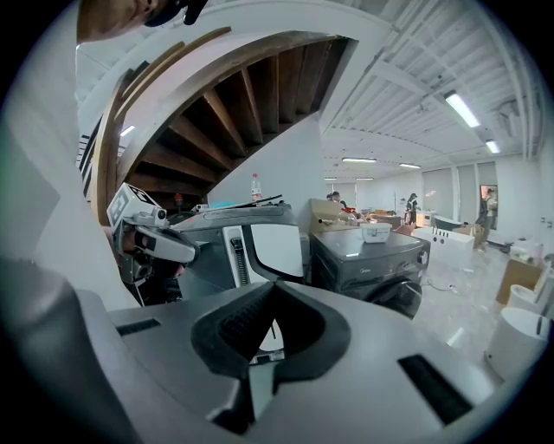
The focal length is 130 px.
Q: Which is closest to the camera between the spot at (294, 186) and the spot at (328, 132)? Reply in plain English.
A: It's the spot at (294, 186).
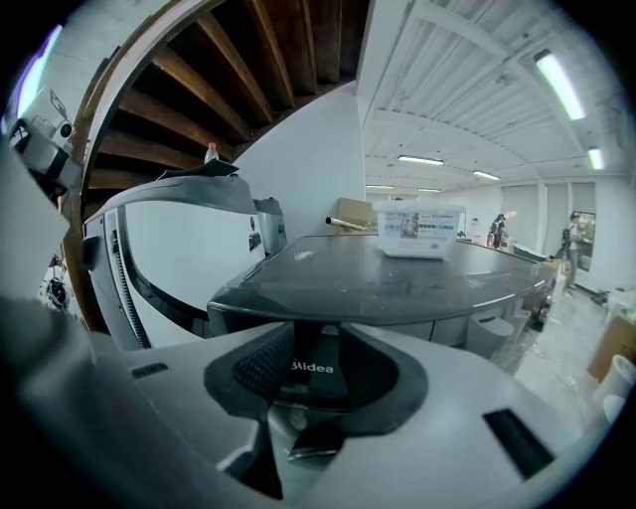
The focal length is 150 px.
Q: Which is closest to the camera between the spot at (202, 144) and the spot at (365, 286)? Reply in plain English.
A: It's the spot at (365, 286).
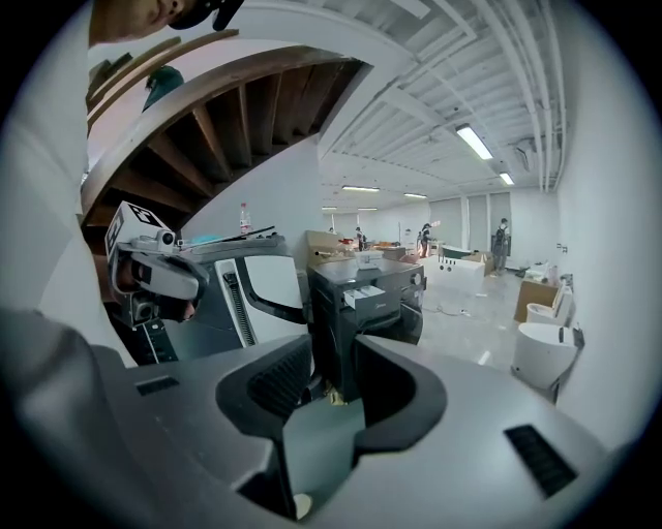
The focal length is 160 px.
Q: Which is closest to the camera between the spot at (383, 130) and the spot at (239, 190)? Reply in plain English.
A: It's the spot at (239, 190).
